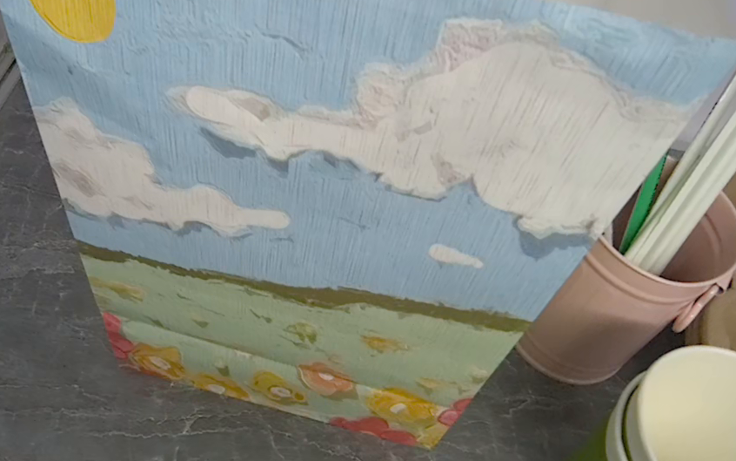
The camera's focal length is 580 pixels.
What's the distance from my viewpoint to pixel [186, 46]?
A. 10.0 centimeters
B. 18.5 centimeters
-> B
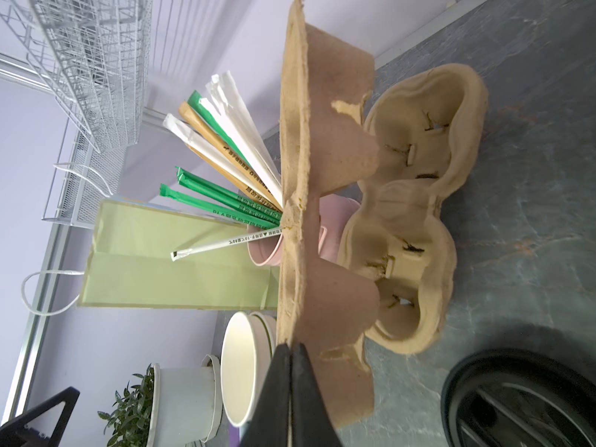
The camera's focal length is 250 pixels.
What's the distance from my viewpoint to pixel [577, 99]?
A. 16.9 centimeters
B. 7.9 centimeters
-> A
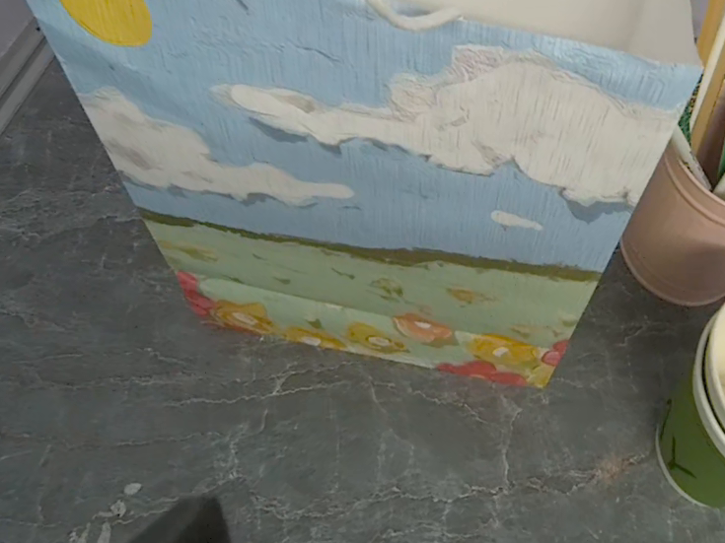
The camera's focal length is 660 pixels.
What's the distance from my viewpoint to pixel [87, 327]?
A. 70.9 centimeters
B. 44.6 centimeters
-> B
